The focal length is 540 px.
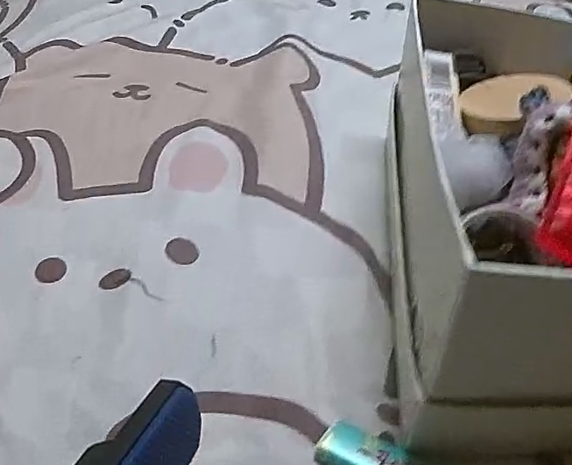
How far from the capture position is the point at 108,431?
0.720ft

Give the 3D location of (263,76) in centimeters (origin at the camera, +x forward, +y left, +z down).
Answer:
(47.7, 2.4, -14.0)

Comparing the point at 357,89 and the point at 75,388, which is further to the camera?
the point at 357,89

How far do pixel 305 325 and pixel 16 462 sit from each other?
160 millimetres

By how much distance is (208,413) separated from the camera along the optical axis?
0.231 meters

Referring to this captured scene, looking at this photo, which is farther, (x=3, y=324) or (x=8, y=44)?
(x=8, y=44)

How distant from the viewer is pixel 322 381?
0.246m

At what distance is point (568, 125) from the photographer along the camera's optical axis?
19.4 cm

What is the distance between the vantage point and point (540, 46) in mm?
336

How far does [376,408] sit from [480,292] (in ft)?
0.365

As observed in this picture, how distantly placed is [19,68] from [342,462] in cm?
46.5

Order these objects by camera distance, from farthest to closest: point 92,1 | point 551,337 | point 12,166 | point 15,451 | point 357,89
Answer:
point 92,1 > point 357,89 > point 12,166 > point 15,451 > point 551,337

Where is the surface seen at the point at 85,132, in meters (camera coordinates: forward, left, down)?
(0.401, 0.162, -0.076)

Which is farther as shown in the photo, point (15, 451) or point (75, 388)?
point (75, 388)

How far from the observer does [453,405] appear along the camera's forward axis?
0.605 feet

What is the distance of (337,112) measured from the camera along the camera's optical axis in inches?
17.06

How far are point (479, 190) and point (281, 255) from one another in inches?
5.02

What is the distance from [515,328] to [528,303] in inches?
0.48

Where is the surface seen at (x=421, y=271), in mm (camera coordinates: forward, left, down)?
(204, -52, 15)

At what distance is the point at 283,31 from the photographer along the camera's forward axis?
1.817ft

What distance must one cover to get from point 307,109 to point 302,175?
9.0 centimetres

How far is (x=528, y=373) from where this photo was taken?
0.169 m

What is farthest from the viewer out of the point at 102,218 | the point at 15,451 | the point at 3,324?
the point at 102,218
